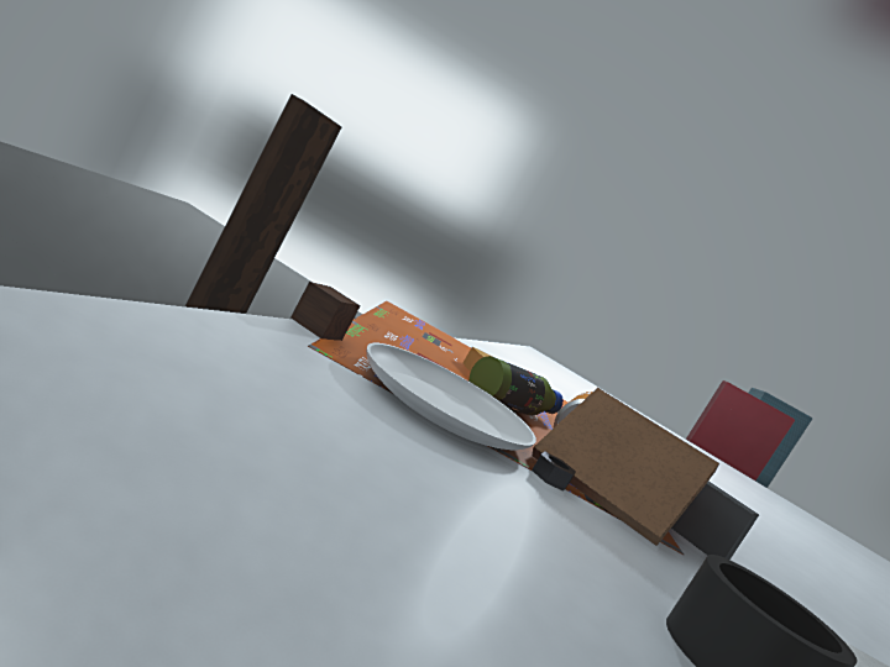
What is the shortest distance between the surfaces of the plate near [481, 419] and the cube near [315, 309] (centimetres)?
3.7 centimeters
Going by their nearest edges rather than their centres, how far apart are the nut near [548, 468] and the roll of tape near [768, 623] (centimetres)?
15.1 centimeters
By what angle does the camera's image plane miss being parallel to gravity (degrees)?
8°
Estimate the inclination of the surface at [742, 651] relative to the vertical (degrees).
0°
